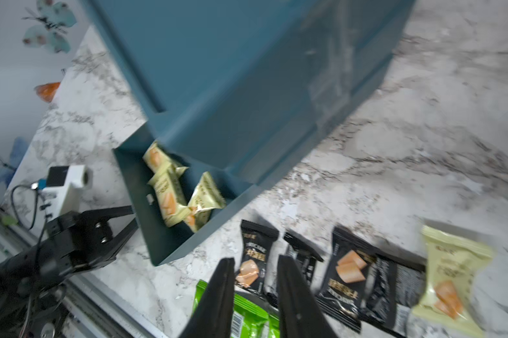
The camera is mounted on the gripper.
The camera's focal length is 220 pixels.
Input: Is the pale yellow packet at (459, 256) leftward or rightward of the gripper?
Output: Right
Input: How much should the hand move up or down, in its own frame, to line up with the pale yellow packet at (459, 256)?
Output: 9.8 cm down
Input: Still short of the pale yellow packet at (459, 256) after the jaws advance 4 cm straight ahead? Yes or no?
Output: Yes
